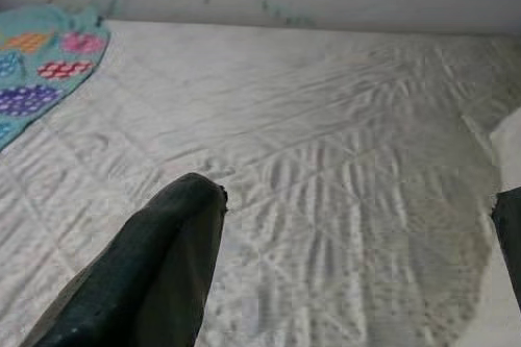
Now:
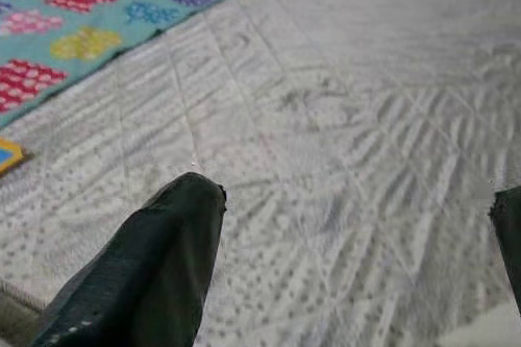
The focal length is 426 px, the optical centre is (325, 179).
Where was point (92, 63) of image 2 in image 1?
out of view
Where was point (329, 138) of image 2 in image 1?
[230, 224]
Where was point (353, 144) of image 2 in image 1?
[257, 224]
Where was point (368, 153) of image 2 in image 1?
[275, 230]
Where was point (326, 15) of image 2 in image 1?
[183, 91]
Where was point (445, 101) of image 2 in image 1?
[328, 152]
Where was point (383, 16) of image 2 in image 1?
[241, 80]
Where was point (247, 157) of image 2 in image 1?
hidden
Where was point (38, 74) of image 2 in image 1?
out of view
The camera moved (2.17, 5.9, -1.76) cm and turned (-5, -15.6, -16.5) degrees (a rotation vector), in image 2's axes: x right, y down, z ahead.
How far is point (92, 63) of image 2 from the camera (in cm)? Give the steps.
Match in image 1: out of view, so can't triangulate
Depth by eye ≈ 78.4 cm
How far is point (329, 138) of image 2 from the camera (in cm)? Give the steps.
Match in image 1: (230, 224)
Lens distortion: small
Corrected for the turn = (230, 224) rotated by (5, 15.6, 16.5) degrees = (343, 175)
Disparity in y = 175 - 138 = 37 px
Pixels from centre = 175 - 179 = -4 px
Depth = (focal length · move down - pixels from centre · move ahead) / disparity = (426 · 5.9 - (-4) · (-1.76)) / 37 = (2513.4 - 7.04) / 37 = 2506.36 / 37 = 67.7 cm
